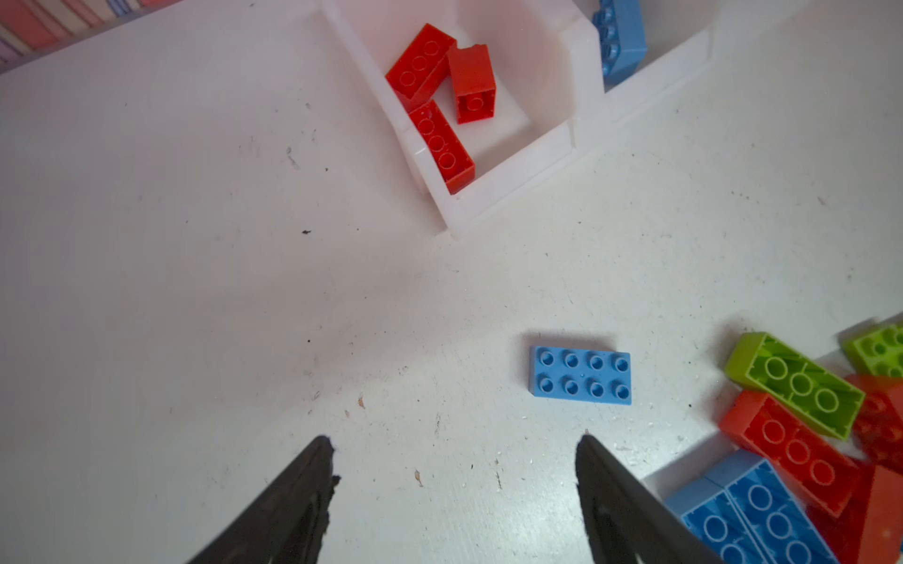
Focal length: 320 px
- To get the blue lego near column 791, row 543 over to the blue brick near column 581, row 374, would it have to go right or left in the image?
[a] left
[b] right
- a
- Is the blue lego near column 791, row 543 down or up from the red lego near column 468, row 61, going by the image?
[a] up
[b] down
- b
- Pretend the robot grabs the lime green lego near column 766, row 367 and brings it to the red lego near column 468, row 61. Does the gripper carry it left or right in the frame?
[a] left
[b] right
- a
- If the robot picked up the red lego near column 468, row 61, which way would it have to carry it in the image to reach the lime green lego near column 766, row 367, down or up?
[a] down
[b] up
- a
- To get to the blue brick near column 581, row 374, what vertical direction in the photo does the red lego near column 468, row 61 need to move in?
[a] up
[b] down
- b
